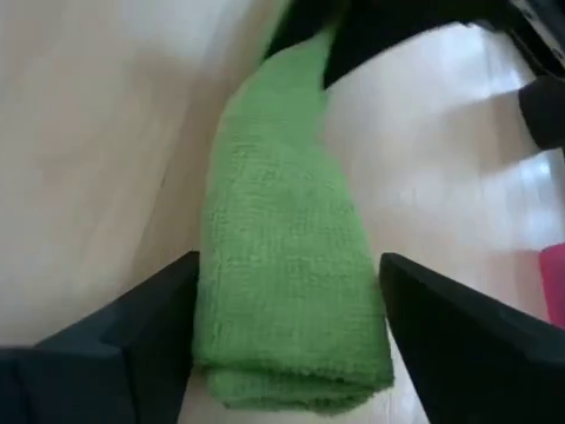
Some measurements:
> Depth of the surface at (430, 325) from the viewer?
81 mm.
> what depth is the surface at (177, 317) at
82 mm.
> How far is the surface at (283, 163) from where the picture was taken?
111 mm.
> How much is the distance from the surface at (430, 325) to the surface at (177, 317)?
53 mm.
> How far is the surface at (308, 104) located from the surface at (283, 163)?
32 mm.
